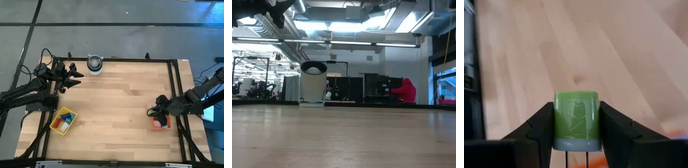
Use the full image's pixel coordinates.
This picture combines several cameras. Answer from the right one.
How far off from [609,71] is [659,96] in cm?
8.6

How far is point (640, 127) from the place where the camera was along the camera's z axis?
0.07 meters

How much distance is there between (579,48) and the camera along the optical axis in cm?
31.3

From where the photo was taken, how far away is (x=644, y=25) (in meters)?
0.28

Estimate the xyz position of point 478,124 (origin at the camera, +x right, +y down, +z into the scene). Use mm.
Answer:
(-228, 95, 334)

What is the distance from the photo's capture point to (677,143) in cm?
4.2

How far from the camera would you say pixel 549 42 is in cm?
34.4

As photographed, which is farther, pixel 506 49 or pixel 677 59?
pixel 506 49

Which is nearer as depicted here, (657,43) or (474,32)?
(657,43)

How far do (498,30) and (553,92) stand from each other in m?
0.28

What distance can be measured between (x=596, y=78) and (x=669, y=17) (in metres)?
0.16

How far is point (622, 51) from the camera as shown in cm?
28.1

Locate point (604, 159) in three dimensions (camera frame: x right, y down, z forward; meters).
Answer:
(0.042, 0.114, 0.232)

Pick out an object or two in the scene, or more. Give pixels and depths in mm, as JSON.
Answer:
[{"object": "bright green block", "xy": [576, 115], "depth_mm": 85}]

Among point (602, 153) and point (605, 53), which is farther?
point (605, 53)

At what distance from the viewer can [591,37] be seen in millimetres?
312

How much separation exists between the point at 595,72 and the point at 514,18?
0.30 metres

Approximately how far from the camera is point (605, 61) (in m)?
0.28
